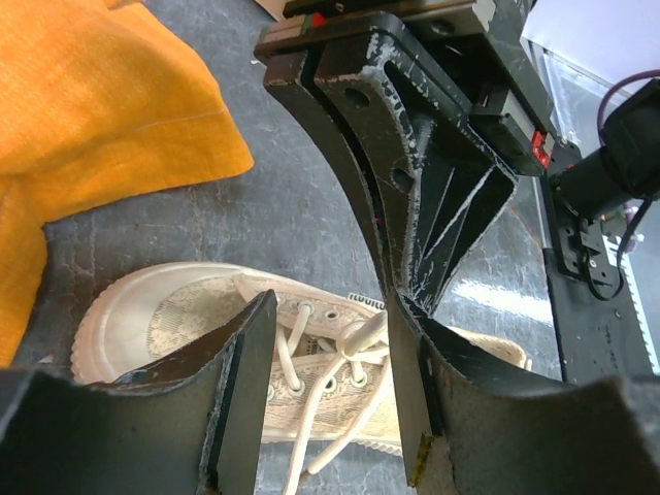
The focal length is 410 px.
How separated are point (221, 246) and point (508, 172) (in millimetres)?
191

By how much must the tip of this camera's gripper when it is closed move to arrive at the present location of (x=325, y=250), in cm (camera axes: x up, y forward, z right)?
(1.8, 16.1, -0.7)

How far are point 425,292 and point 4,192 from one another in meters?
0.19

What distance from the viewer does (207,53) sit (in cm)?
35.0

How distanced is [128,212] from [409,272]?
19.9cm

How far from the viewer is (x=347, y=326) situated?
0.702 ft

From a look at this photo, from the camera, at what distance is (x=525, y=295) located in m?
0.37

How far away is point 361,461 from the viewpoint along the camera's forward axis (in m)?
0.25

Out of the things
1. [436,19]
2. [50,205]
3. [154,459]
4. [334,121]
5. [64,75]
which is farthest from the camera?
[50,205]

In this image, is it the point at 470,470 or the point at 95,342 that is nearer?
the point at 470,470

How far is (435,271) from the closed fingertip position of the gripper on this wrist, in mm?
50

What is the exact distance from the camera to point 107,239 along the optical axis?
25.1cm

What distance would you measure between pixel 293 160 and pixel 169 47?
13.6 centimetres

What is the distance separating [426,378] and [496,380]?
0.70 inches

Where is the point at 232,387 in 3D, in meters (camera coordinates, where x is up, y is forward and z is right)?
(-0.030, 0.086, -0.022)

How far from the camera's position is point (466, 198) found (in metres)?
0.16

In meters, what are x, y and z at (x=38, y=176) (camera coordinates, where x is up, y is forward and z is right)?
(0.036, 0.198, -0.147)

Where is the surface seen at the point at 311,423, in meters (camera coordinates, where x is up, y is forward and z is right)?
(-0.083, 0.191, -0.011)

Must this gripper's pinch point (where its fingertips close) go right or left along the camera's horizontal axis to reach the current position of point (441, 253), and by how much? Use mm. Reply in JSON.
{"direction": "right", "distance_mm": 46}

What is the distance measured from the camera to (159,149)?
0.793 feet

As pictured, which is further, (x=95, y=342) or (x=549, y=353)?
(x=549, y=353)

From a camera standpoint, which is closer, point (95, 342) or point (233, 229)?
point (95, 342)

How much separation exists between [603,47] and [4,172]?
0.77 m

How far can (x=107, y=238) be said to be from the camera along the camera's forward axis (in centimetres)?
25.1

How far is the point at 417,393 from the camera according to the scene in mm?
97

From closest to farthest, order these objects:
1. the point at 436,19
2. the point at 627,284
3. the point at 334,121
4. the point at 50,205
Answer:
the point at 436,19 < the point at 334,121 < the point at 50,205 < the point at 627,284

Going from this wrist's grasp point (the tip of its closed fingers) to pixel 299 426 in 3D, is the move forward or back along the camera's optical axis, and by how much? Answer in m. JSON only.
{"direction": "forward", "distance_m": 0.043}
